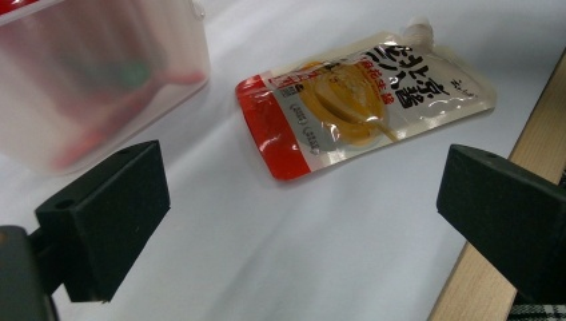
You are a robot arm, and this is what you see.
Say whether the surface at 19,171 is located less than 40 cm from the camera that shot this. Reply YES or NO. YES.
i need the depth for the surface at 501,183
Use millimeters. 72
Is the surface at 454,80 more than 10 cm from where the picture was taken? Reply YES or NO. YES.
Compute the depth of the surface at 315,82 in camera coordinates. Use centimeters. 18.5
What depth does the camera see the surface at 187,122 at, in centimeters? 20.0
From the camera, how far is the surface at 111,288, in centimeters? 6.5
